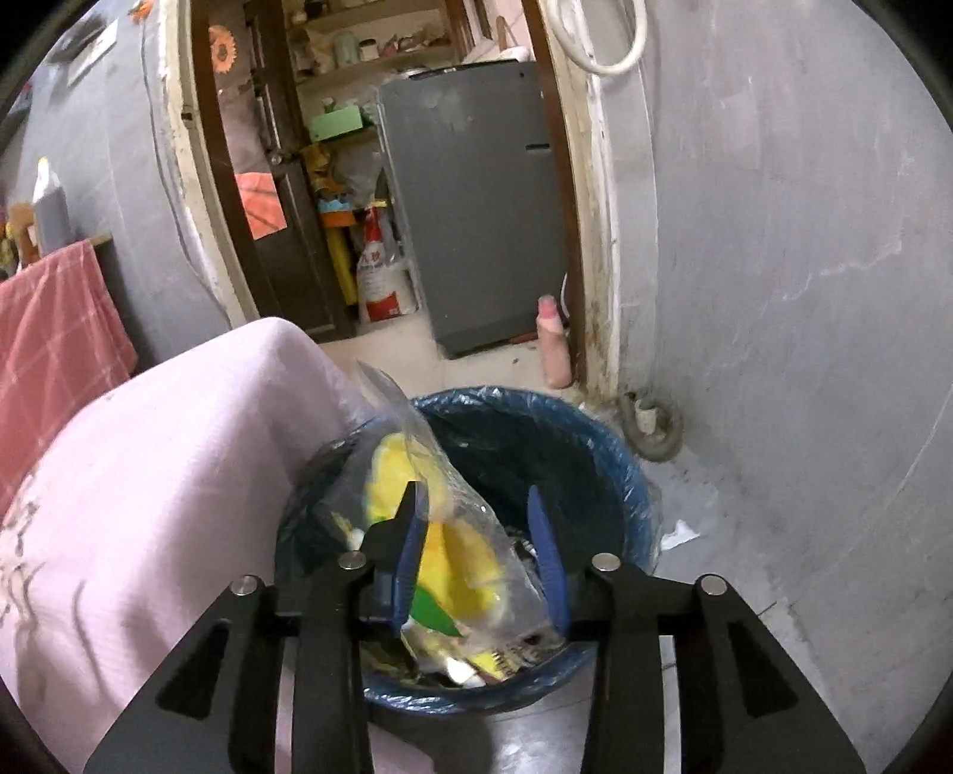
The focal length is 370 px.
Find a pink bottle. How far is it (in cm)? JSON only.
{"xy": [551, 346], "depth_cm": 87.7}
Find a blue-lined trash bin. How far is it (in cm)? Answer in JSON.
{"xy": [620, 477], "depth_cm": 23.7}
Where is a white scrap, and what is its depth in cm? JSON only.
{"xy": [679, 533], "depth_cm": 54.9}
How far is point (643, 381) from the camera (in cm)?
80.6
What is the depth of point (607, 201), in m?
0.569
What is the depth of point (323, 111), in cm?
118.5
